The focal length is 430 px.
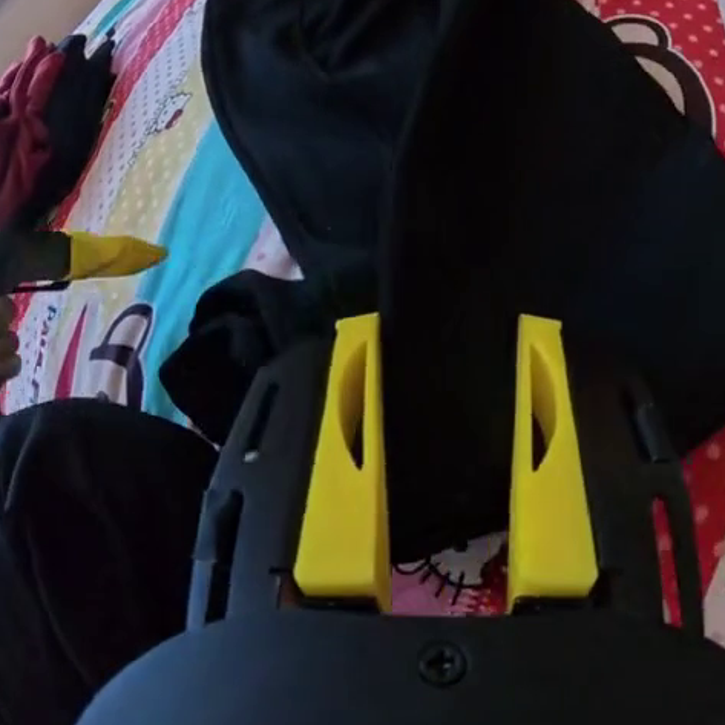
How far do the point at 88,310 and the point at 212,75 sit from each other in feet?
0.77

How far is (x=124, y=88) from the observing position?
45.7 centimetres

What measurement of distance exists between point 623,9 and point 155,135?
42.5 cm

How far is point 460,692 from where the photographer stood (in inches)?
1.71

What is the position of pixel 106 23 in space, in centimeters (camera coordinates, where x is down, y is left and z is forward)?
(-63.9, 54.3, 61.6)

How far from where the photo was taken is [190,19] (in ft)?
1.44

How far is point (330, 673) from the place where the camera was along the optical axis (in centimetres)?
4.8

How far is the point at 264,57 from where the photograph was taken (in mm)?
306

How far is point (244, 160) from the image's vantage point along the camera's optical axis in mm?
288

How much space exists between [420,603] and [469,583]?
0.03 metres

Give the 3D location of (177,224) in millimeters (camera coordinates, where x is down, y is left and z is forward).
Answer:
(-103, 147, 312)

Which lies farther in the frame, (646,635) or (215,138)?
(215,138)

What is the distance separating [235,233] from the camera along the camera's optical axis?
0.28m

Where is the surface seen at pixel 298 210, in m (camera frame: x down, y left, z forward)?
(-0.091, 0.041, 0.252)

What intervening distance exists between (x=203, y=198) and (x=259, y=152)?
2.33 inches

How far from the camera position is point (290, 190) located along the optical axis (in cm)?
25.8

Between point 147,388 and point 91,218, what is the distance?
0.788 ft

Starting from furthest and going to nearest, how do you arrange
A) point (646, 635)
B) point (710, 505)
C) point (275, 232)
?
point (275, 232) → point (710, 505) → point (646, 635)

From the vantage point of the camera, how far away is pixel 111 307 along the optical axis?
32.2 cm

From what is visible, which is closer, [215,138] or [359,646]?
[359,646]

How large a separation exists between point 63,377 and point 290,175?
26.5 centimetres

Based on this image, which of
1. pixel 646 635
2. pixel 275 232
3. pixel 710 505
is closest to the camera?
pixel 646 635

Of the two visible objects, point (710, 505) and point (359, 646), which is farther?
point (710, 505)
